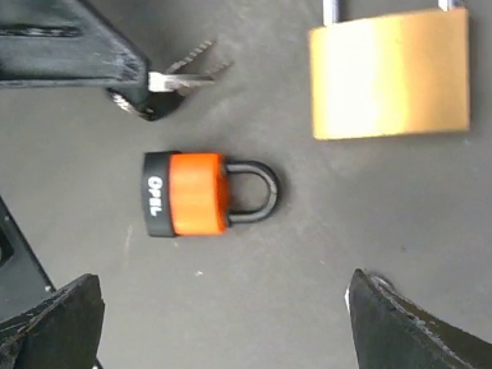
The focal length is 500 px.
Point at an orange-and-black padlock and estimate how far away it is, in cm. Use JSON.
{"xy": [184, 185], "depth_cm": 25.6}
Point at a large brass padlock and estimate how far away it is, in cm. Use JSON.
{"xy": [389, 74], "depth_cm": 21.3}
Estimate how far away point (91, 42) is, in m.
0.227
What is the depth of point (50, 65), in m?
0.228
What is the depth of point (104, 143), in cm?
30.0
